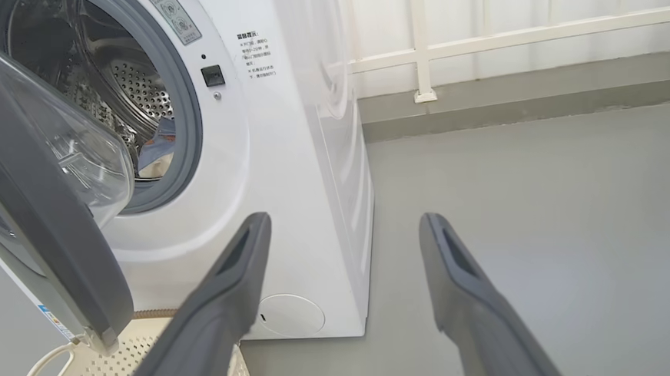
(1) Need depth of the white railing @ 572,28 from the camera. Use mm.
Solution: 1025mm.
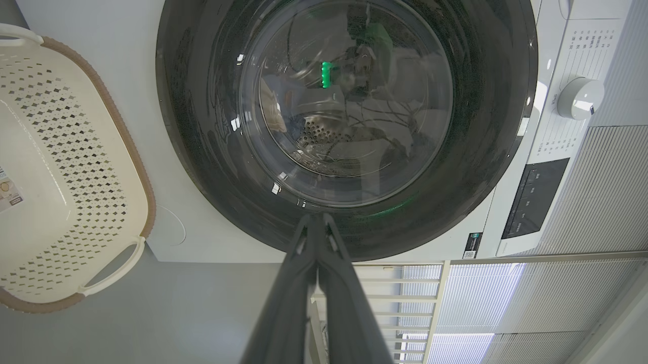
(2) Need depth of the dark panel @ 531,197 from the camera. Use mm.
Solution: 376mm.
